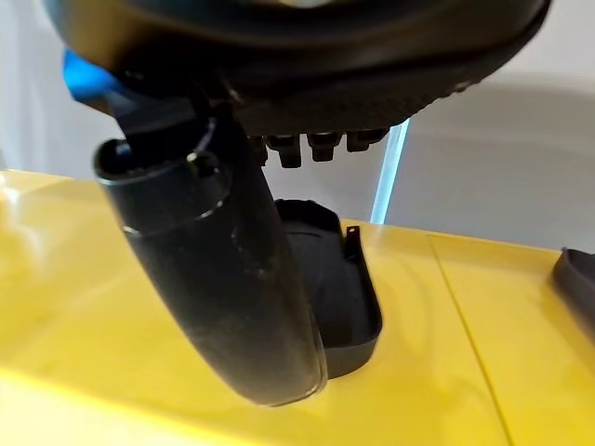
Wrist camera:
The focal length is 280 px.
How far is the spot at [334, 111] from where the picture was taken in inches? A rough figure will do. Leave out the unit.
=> 3
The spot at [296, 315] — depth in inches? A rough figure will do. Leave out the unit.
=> 3
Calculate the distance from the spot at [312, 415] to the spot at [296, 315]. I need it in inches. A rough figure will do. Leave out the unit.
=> 7
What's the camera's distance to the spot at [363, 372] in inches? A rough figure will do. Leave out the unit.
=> 10
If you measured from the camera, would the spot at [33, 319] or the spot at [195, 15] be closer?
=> spot at [195, 15]
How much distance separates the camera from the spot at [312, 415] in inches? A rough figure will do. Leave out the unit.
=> 8
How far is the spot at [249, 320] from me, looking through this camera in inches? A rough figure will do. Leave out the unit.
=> 3
